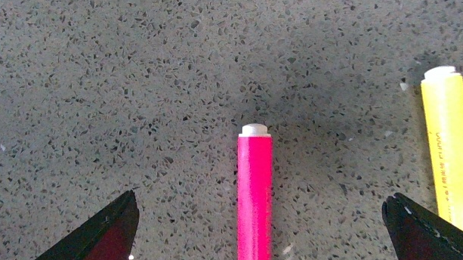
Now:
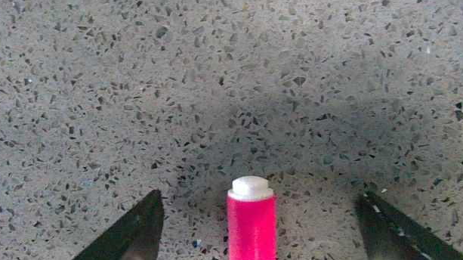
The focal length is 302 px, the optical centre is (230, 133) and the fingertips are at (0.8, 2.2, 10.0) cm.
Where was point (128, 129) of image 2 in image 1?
[167, 91]
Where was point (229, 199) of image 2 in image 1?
[239, 139]
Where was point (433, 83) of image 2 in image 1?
[386, 64]
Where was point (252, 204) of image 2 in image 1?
[255, 140]
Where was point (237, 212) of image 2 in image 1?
[244, 146]
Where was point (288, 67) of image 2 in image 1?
[283, 50]
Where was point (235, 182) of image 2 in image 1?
[244, 127]
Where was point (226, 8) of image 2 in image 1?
[241, 9]
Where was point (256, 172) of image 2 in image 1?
[259, 124]
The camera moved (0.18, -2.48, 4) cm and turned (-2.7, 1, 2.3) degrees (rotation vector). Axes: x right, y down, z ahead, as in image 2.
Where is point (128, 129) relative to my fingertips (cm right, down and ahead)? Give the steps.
Match in image 1: (167, 91)
Lens distortion: small
With the camera's turn undone = (167, 91) rotated by (2.7, -1, -2.3) degrees = (159, 79)
Disparity in y = 79 - 129 = -50 px
Pixels from centre = 79 - 133 = -54 px
Depth = (focal length · move down - pixels from centre · move ahead) / disparity = (302 · (-2.48) - (-54) · 4) / (-50) = (-748.96 - (-216)) / (-50) = -532.96 / (-50) = 10.7 cm
Right of the camera = (x - centre x) · depth / focal length = (128 - 230) · 10.7 / 302 = -3.6 cm
Down from the camera = (y - centre y) · depth / focal length = (129 - 133) · 10.7 / 302 = -0.1 cm
Offset = (right, down, depth) - fingertips = (-3.6, -0.1, 10.7) - (0.8, 2.2, 10.0) = (-4.4, -2.3, 0.7) cm
Between the fingers? no
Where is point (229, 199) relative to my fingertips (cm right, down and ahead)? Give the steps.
Match in image 1: (239, 139)
Lens distortion: small
With the camera's turn undone = (239, 139) rotated by (2.7, -1, -2.3) degrees = (234, 125)
Disparity in y = 125 - 199 = -74 px
Pixels from centre = 125 - 133 = -8 px
Depth = (focal length · move down - pixels from centre · move ahead) / disparity = (302 · (-2.48) - (-8) · 4) / (-74) = (-748.96 - (-32)) / (-74) = -716.96 / (-74) = 9.7 cm
Right of the camera = (x - centre x) · depth / focal length = (229 - 230) · 9.7 / 302 = 0.0 cm
Down from the camera = (y - centre y) · depth / focal length = (199 - 133) · 9.7 / 302 = 2.1 cm
Offset = (right, down, depth) - fingertips = (0.0, 2.1, 9.7) - (0.8, 2.2, 10.0) = (-0.8, -0.1, -0.3) cm
Between the fingers? yes
